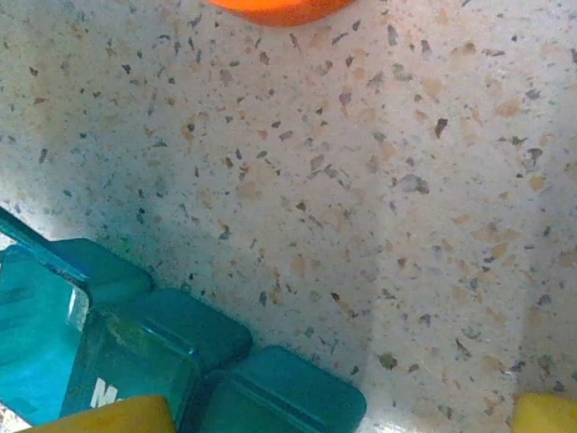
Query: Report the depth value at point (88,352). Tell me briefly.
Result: Point (88,352) appears at a camera distance of 0.105 meters.
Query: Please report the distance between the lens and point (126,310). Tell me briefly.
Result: The distance from the camera to point (126,310) is 0.104 meters.
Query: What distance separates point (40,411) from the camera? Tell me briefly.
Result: Point (40,411) has a depth from the camera of 0.119 meters.
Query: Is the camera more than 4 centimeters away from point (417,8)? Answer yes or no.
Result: Yes
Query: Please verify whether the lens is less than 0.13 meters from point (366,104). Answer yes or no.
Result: Yes
